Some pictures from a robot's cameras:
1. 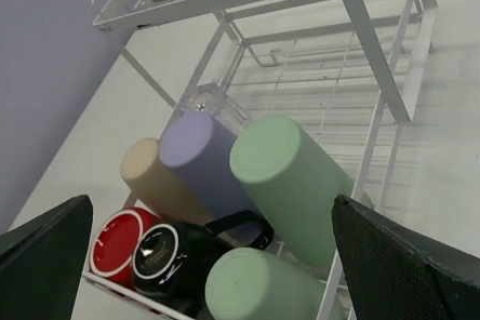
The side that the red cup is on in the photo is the left.
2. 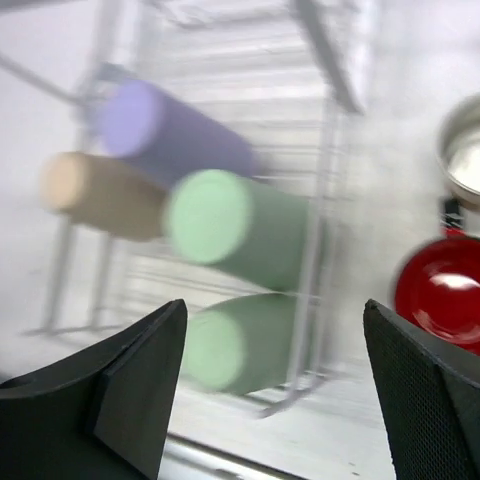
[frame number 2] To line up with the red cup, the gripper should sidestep right.
